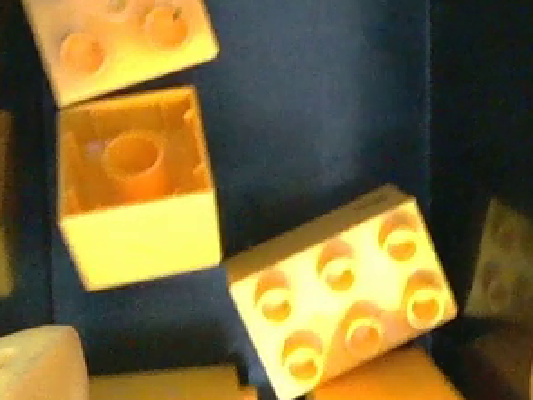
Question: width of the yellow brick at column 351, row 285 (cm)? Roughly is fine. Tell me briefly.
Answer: Approximately 5 cm.

